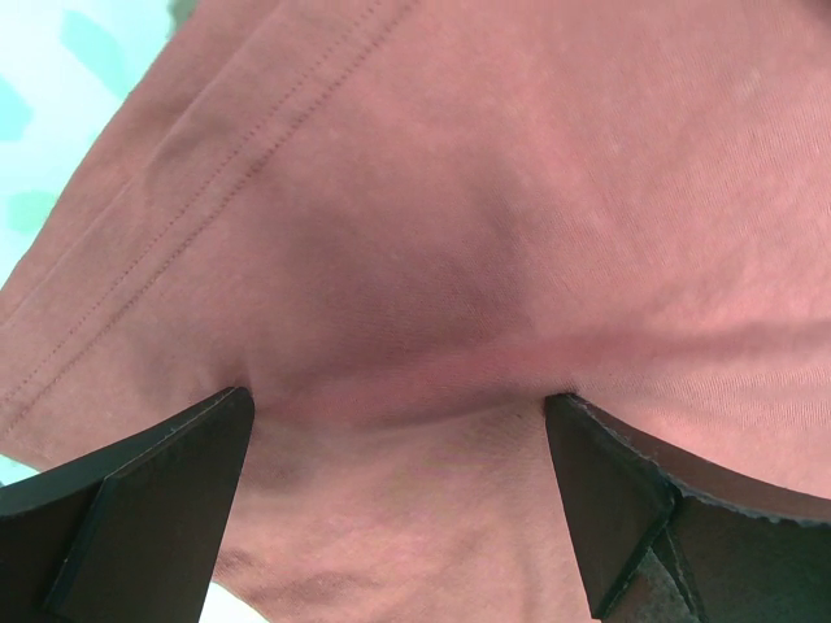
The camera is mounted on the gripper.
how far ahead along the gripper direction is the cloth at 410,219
3.3cm in the pointing direction.

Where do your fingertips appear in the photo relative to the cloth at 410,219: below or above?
The fingertips appear below the cloth at 410,219 in the photo.

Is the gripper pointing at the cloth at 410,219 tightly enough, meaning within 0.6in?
No

